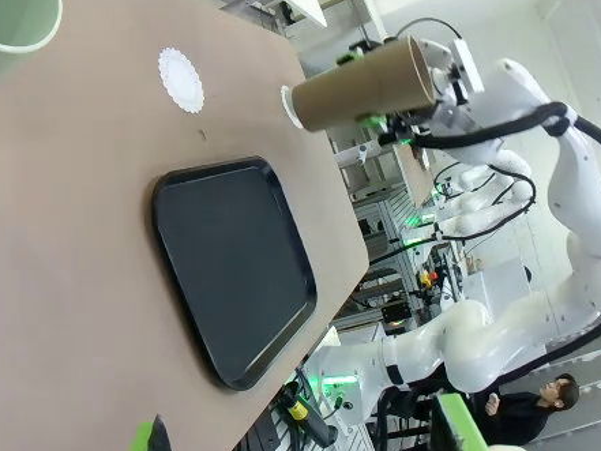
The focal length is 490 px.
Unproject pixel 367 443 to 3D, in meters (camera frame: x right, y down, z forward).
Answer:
(0.174, 0.568, 1.194)

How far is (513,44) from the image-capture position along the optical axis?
4374 millimetres

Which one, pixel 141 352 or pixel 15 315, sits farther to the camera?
pixel 141 352

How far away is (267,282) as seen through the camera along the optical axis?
69.5 cm

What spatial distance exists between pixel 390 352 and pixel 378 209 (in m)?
1.507

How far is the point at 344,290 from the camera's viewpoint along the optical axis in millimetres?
985

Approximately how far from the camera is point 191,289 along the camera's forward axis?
53.0cm

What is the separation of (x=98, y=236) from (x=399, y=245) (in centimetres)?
209.9

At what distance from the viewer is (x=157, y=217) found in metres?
0.498

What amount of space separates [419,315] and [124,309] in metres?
2.263

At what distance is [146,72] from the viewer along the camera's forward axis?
0.569 meters

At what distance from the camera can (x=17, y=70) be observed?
376 mm

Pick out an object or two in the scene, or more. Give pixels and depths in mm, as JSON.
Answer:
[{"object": "tray", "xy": [235, 270], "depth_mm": 624}]

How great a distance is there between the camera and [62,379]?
338mm

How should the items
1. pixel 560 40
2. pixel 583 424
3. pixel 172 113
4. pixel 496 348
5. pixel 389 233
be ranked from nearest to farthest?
pixel 172 113
pixel 496 348
pixel 389 233
pixel 583 424
pixel 560 40

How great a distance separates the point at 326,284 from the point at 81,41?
601mm

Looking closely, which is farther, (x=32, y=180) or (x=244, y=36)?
(x=244, y=36)

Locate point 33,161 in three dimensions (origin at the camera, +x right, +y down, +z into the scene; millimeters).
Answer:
(-226, -55, 374)
